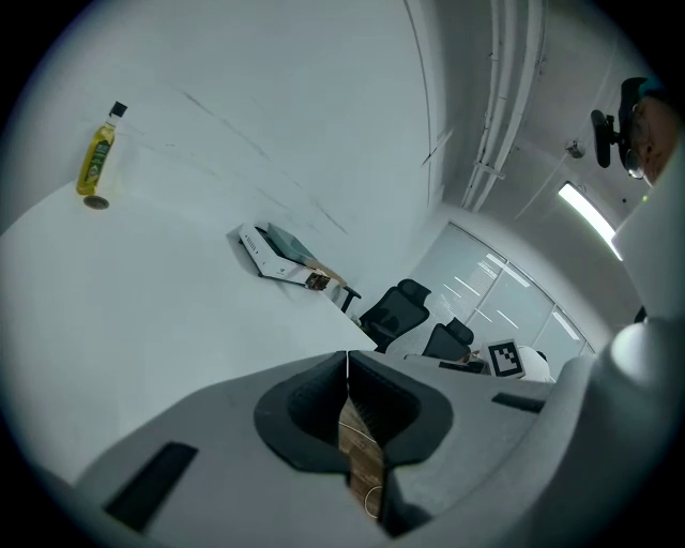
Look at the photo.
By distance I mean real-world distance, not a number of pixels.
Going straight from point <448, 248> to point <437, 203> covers 0.7 m.
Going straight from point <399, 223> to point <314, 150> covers 1.3 m.
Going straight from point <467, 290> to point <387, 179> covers 2.0 m.
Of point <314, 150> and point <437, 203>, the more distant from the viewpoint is point <437, 203>.
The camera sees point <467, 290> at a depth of 2.0 m.
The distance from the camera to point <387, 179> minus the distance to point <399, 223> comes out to -0.6 m.
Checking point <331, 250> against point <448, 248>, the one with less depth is point <331, 250>.
